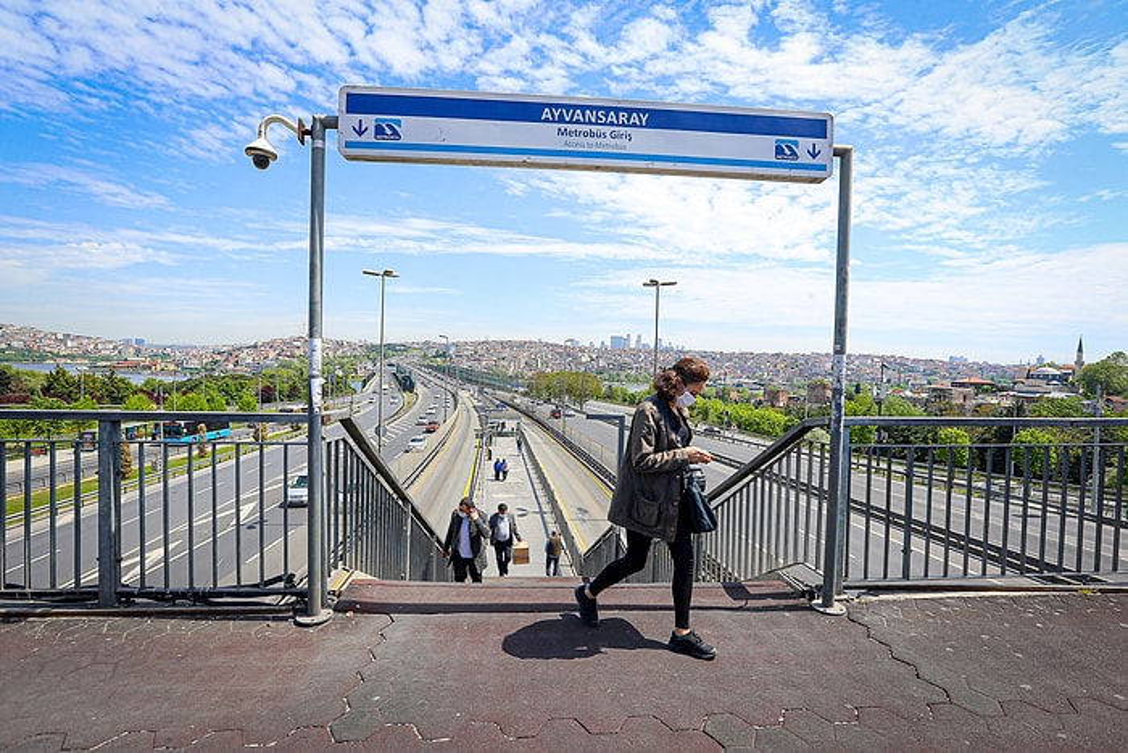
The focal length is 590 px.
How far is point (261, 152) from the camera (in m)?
3.545
